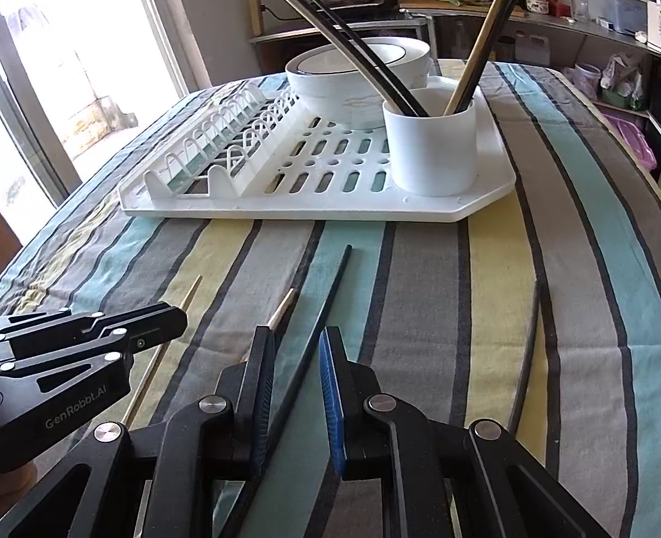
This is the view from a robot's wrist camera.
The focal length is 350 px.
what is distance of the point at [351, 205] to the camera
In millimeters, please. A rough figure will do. In camera coordinates, the point at [351, 205] has a depth of 246 millimeters.
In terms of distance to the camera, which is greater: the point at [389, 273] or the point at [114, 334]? Comparing the point at [114, 334] and the point at [389, 273], the more distant object is the point at [389, 273].
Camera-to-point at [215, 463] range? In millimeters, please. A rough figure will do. The point at [215, 463] appears at a camera distance of 64 millimeters.
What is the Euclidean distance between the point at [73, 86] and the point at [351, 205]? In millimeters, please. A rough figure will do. The point at [73, 86] and the point at [351, 205] sit about 2860 millimeters from each other.
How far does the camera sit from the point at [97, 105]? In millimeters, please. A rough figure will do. The point at [97, 105] lies at roughly 2194 millimeters from the camera.
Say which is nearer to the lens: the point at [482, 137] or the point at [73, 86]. When the point at [482, 137] and the point at [73, 86] are compared by distance to the camera, the closer is the point at [482, 137].
